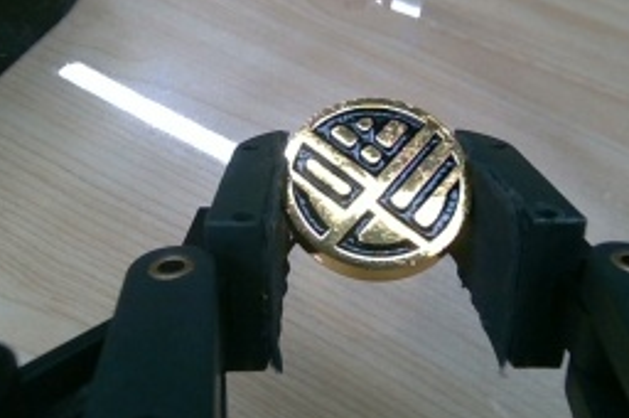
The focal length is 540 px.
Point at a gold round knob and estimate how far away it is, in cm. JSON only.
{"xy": [377, 190], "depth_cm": 9.0}
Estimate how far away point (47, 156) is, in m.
0.19
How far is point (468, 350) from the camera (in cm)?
15.8
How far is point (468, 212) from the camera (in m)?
0.09
